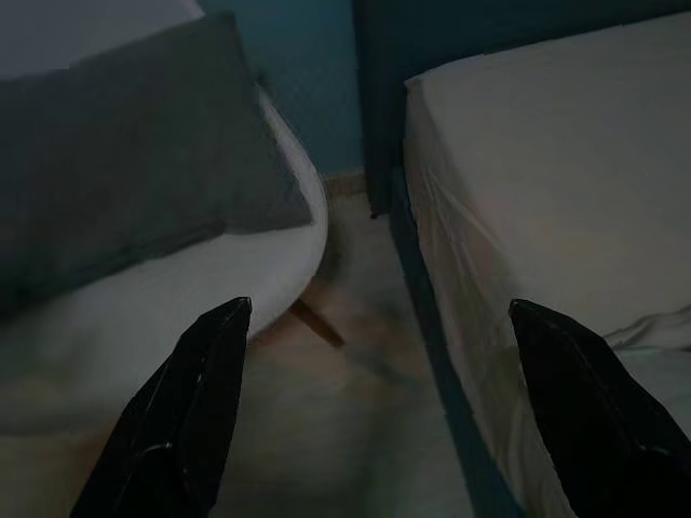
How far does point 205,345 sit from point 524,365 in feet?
0.245

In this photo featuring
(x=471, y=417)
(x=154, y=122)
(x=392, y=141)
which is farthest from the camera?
(x=392, y=141)

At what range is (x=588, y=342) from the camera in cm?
8.5

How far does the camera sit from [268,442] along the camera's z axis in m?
0.808

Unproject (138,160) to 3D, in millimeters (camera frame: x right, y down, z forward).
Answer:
(-198, -88, 417)

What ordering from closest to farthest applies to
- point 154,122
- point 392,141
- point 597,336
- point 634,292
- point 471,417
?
point 597,336, point 634,292, point 154,122, point 471,417, point 392,141

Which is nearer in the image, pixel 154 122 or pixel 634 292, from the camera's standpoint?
pixel 634 292

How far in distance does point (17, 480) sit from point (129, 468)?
1017 mm

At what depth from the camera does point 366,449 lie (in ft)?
2.595

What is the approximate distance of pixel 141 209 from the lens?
16.64 inches

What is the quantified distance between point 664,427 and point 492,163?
18.37 inches

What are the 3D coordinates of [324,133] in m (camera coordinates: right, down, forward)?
(-0.038, -0.235, 0.862)

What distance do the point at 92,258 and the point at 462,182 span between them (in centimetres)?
40.3

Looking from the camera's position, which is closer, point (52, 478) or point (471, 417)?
point (471, 417)

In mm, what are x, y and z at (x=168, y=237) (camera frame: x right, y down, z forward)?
(-180, -14, 445)

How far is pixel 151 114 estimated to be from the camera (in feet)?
1.416

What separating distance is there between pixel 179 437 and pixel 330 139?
850 mm

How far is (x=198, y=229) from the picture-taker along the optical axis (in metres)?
0.447

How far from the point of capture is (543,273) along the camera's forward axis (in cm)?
40.2

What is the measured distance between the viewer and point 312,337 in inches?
34.14

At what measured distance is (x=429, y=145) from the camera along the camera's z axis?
0.578m

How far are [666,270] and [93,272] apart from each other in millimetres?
562
